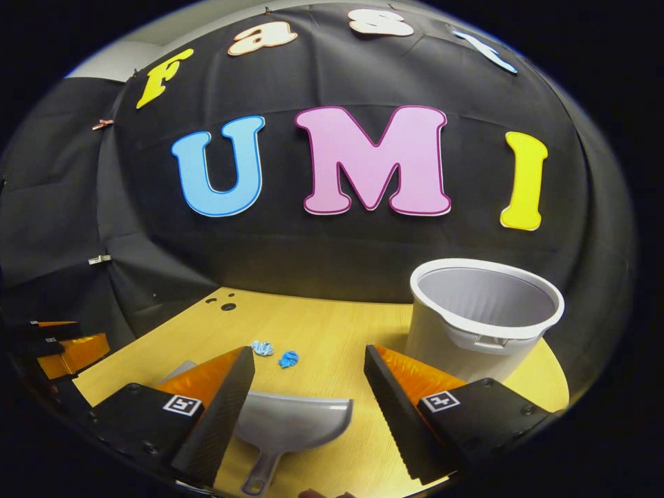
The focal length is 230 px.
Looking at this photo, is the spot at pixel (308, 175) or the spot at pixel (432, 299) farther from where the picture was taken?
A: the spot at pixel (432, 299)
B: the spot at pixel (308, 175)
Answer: B
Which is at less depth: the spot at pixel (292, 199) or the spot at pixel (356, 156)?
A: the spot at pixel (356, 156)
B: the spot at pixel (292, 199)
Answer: A
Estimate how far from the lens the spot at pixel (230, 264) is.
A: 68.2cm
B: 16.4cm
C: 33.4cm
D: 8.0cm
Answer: A
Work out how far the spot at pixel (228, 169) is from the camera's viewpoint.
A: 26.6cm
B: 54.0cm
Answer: B
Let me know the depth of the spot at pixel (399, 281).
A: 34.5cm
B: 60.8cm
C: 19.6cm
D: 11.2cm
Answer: B
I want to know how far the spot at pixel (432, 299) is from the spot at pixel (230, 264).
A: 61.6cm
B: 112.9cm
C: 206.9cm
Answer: A
